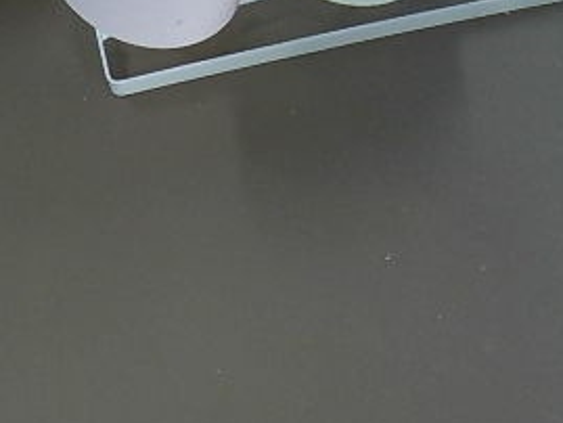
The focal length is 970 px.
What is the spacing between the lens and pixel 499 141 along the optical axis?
1.477ft

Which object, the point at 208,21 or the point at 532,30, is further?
the point at 532,30

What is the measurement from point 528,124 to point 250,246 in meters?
0.14

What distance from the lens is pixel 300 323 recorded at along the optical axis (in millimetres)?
424

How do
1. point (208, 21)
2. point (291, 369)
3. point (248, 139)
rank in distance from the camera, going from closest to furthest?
point (208, 21), point (291, 369), point (248, 139)

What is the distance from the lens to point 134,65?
0.45 meters

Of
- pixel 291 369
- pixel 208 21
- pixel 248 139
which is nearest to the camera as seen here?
pixel 208 21

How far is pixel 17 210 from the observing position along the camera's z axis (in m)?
0.43

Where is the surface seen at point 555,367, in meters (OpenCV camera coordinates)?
(0.116, 0.067, 0.424)

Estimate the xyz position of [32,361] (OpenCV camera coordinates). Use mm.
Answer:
(-108, 65, 414)

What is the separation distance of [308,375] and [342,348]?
0.062ft

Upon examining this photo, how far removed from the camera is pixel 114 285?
0.42 m

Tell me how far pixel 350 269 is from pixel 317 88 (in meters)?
0.09

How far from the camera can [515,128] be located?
45.2cm

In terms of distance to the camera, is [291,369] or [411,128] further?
[411,128]

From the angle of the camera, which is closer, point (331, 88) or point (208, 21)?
point (208, 21)

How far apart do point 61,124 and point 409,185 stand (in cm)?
15.9

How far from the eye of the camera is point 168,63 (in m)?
0.45

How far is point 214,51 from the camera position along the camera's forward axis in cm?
45.5

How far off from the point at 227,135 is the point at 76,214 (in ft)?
0.25

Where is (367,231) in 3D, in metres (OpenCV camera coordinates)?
(0.038, 0.009, 0.436)

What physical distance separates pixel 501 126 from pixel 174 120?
146 millimetres

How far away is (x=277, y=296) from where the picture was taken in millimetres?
427
